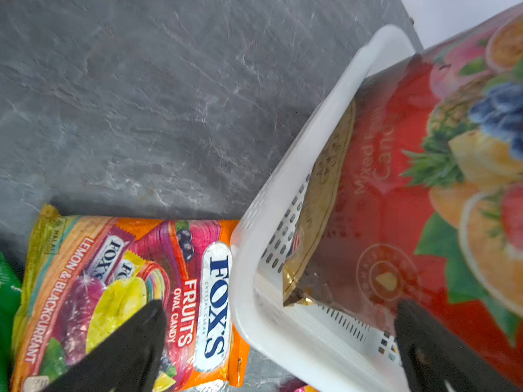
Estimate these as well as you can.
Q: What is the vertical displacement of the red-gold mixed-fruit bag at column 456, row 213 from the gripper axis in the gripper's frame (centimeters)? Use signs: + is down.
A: -2.3
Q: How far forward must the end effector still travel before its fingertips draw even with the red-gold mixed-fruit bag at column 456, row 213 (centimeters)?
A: 3.1
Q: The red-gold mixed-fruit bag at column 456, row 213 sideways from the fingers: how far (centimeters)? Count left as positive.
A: -8.5
